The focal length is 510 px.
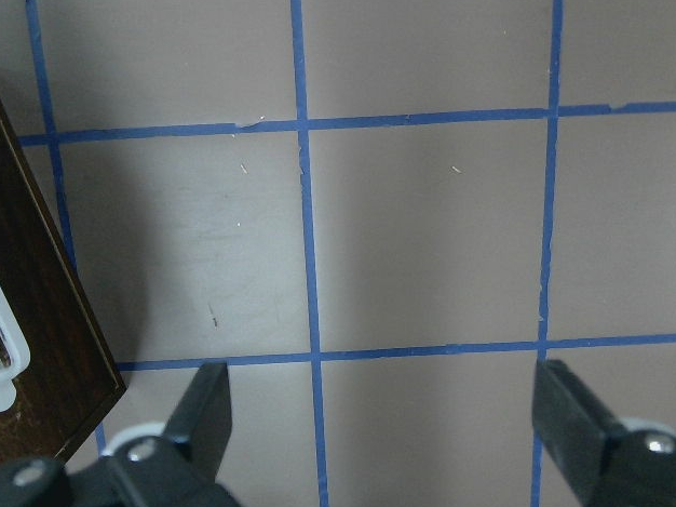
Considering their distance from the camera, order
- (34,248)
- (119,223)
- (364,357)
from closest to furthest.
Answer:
(34,248) → (119,223) → (364,357)

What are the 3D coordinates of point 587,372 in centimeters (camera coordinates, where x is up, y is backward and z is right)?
(-12.6, -53.3, 26.5)

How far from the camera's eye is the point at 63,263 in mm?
488

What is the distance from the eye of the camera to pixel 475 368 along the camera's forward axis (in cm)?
53.1

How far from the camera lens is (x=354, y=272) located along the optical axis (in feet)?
1.664

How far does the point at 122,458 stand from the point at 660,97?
540mm

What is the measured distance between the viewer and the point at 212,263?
19.86 inches

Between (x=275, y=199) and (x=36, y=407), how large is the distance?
263 millimetres

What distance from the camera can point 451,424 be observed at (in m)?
0.546

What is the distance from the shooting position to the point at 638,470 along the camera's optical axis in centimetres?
9.1

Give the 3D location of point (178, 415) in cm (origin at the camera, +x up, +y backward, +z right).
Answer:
(-3.8, -11.8, -3.7)

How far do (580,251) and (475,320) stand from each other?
0.409 ft

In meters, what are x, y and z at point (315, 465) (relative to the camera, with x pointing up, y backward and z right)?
(-0.233, -0.557, -0.024)

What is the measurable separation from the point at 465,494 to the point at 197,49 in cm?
54.1

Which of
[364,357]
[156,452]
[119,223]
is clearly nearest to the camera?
[156,452]

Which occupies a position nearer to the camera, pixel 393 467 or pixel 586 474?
pixel 586 474

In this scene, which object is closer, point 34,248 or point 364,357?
point 34,248

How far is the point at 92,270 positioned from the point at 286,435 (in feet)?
0.865

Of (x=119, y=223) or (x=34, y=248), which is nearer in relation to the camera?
(x=34, y=248)

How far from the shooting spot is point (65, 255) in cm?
49.4

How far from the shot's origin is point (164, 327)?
0.519 metres

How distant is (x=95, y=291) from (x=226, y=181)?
175 millimetres

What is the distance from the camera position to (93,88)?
0.466 metres
